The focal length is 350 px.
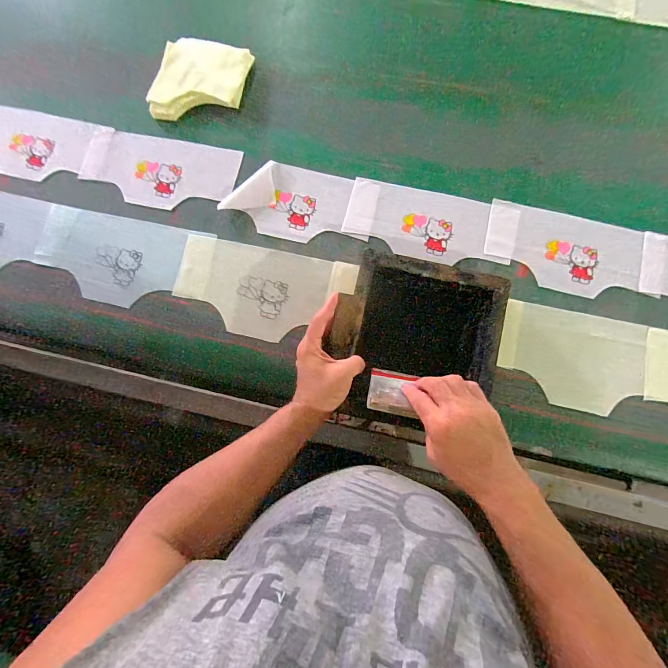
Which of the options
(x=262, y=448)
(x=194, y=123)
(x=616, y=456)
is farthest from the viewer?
(x=194, y=123)

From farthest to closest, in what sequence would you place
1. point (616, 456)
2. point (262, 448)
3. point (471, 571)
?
1. point (616, 456)
2. point (262, 448)
3. point (471, 571)

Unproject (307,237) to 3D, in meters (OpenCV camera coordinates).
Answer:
(-0.045, -0.164, 0.595)

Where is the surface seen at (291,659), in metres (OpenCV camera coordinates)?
(-0.026, 0.200, 0.215)

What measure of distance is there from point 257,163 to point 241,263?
200 mm

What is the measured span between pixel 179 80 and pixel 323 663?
2.786 ft

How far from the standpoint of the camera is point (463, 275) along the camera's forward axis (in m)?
0.526

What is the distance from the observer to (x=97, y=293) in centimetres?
59.5

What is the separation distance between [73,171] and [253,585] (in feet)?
2.528

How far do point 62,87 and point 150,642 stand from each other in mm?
1114

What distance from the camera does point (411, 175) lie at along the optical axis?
0.702m

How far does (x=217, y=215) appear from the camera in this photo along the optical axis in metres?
0.618

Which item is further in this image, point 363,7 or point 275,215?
point 363,7

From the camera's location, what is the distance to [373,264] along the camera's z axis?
531 mm

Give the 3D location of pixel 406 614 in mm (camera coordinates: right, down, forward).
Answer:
(55, 213, 266)

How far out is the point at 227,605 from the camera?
0.817 feet

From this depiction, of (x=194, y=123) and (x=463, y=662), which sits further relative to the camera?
(x=194, y=123)

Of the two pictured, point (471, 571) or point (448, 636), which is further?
point (471, 571)

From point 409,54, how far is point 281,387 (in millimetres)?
676

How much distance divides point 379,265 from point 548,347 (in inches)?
11.97

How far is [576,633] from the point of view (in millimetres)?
321

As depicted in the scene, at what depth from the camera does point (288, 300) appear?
580 mm

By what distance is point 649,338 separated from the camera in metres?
0.545
